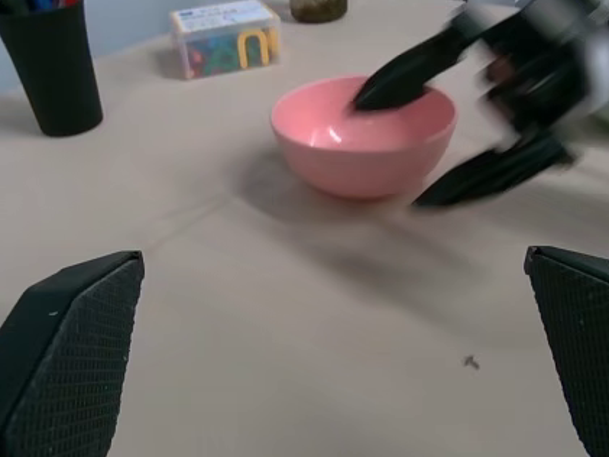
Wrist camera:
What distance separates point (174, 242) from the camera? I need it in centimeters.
38.9 centimeters

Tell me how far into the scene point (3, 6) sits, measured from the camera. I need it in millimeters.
520 millimeters

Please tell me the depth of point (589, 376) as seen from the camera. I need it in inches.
3.3 inches

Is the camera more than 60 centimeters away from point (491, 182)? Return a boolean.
False

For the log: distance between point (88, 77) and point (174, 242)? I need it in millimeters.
251 millimeters

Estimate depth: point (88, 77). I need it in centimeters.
54.5 centimeters

